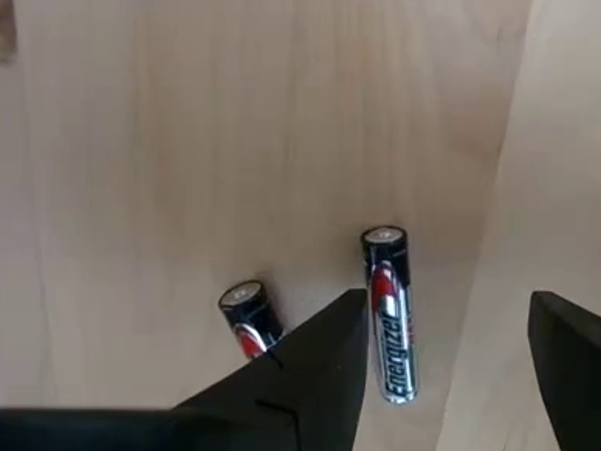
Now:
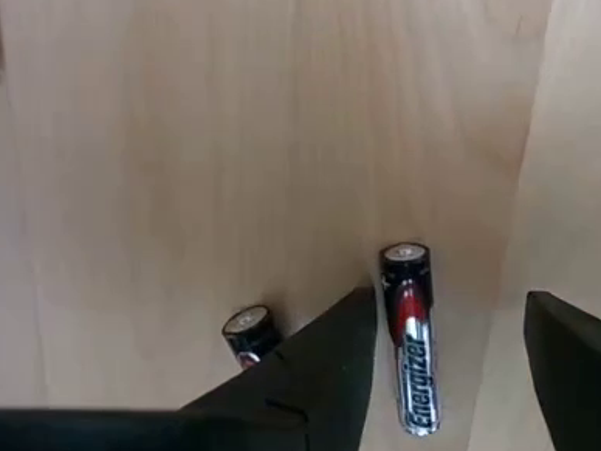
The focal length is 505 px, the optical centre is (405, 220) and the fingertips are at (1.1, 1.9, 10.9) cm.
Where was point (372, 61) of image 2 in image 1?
[365, 58]
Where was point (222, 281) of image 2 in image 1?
[219, 259]
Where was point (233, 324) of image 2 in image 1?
[228, 297]
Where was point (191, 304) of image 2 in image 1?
[190, 279]
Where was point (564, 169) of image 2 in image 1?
[538, 162]
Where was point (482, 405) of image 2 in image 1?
[458, 377]
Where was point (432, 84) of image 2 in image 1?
[420, 79]
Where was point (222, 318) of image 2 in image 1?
[218, 292]
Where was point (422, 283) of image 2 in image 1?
[398, 264]
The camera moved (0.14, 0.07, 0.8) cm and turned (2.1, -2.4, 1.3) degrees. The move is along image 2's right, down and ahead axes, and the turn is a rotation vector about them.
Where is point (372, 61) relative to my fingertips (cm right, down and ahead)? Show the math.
In image 1: (365, 58)
Lens distortion: small
Without the rotation = (365, 58) rotated by (-2.1, 2.4, -1.3) degrees = (383, 79)
Shift in y = 79 - 61 = 18 px
Pixels from centre = 79 - 220 = -141 px
Depth = (focal length * move down - pixels from centre * move ahead) / shift = (505 * 0.07 - (-141) * 0.8) / 18 = (35.35 - (-112.8)) / 18 = 148.15 / 18 = 8.2 cm
Right of the camera = (x - centre x) * depth / focal length = (372 - 405) * 8.2 / 505 = -0.5 cm
Down from the camera = (y - centre y) * depth / focal length = (61 - 220) * 8.2 / 505 = -2.6 cm
From the fingertips = (right, down, depth) - fingertips = (-0.5, -2.6, 8.2) - (1.1, 1.9, 10.9) = (-1.6, -4.5, -2.7) cm
Between the fingers? no
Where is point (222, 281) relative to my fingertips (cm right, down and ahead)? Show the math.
In image 1: (219, 259)
Lens distortion: small
Without the rotation = (219, 259) rotated by (-2.1, 2.4, -1.3) degrees = (243, 281)
Shift in x = 243 - 222 = 21 px
Pixels from centre = 243 - 405 = -162 px
Depth = (focal length * move right - pixels from centre * move ahead) / shift = (505 * 0.14 - (-162) * 0.8) / 21 = (70.7 - (-129.6)) / 21 = 200.3 / 21 = 9.5 cm
Right of the camera = (x - centre x) * depth / focal length = (222 - 405) * 9.5 / 505 = -3.4 cm
Down from the camera = (y - centre y) * depth / focal length = (281 - 220) * 9.5 / 505 = 1.1 cm
From the fingertips = (right, down, depth) - fingertips = (-3.4, 1.1, 9.5) - (1.1, 1.9, 10.9) = (-4.5, -0.8, -1.4) cm
Between the fingers? maybe
